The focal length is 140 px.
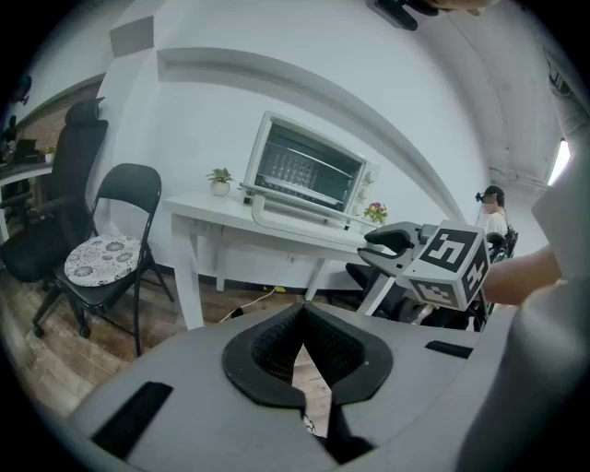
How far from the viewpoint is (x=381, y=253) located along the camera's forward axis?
0.212m

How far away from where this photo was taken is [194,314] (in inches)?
15.13

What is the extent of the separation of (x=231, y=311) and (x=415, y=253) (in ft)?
3.370

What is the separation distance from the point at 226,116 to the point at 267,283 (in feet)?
3.852

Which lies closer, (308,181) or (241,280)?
(308,181)

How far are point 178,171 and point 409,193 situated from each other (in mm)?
1845

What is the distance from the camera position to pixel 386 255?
201mm

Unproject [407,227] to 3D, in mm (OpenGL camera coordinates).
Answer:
(182, 14, -199)

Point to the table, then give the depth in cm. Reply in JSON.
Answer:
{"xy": [206, 204], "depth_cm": 27.7}

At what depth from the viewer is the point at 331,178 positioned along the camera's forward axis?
0.449m

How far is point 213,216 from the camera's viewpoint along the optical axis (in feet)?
0.826

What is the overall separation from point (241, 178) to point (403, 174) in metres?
1.314

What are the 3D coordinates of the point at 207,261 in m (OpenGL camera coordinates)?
(-0.639, -0.183, -0.877)

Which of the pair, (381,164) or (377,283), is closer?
(377,283)

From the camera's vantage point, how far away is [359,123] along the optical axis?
2.532 feet

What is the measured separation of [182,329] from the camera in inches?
21.99

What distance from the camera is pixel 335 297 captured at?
1220 millimetres

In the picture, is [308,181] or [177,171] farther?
[177,171]
